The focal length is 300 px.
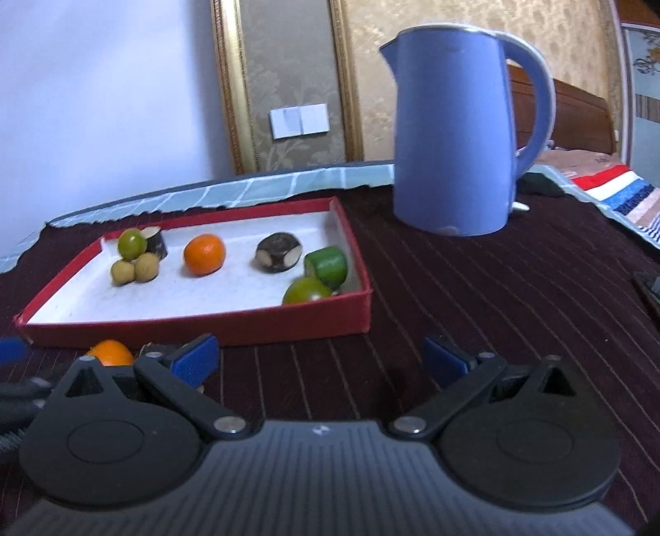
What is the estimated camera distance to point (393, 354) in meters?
0.177

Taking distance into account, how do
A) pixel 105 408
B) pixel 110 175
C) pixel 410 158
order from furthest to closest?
pixel 110 175 → pixel 410 158 → pixel 105 408

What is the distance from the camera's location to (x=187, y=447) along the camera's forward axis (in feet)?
0.152

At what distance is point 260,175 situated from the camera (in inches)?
23.90

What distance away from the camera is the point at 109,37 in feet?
2.058

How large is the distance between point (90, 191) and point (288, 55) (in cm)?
80.1

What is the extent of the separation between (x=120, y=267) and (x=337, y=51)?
0.873m

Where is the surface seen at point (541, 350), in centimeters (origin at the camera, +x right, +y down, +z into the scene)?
(14.1, 5.7, 15.2)

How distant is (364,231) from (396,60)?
204 millimetres

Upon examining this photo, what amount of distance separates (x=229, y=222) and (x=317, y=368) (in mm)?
226

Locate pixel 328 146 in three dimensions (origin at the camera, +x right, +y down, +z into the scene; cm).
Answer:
(2.9, -35.9, 92.5)

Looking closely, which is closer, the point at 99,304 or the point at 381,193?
the point at 99,304

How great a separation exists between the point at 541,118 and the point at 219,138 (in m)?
0.899

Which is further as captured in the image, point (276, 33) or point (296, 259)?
point (276, 33)

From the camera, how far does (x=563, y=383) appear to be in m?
0.061

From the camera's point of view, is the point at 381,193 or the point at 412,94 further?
the point at 381,193

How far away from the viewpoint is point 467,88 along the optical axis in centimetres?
24.3

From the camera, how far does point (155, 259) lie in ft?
0.941

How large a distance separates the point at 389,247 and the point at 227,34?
2.632ft

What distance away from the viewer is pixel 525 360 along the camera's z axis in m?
0.149

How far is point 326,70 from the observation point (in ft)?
2.672

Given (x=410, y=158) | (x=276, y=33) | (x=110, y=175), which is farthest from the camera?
(x=110, y=175)

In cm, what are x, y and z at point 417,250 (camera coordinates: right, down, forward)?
(9.5, -1.0, 28.8)
